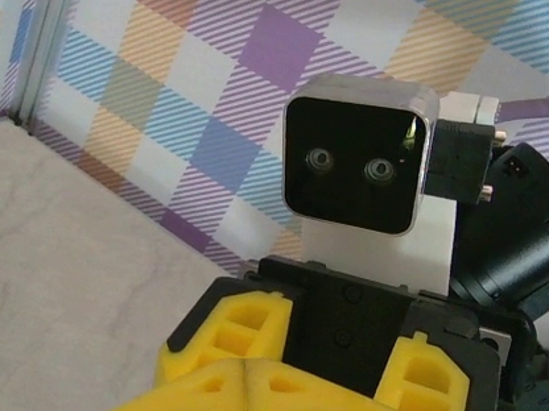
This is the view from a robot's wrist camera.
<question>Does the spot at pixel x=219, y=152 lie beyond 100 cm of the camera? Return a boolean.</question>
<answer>False</answer>
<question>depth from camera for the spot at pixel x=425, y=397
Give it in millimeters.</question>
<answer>About 126 mm.</answer>
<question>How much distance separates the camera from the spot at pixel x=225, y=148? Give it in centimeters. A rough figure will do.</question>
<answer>About 76 cm.</answer>
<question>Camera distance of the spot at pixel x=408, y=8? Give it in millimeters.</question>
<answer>About 624 mm.</answer>
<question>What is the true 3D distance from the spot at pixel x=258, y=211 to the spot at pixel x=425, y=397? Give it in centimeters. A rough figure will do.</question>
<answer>About 66 cm.</answer>
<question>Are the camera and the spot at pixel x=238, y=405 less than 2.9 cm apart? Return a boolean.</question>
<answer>False</answer>
